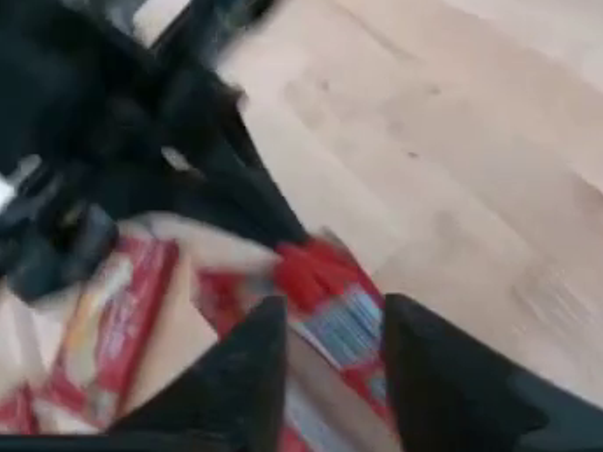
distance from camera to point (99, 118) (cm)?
21.8 cm
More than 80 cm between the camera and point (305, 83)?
no
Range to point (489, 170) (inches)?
14.2 in
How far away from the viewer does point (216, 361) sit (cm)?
7.5 cm
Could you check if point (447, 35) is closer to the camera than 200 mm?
no
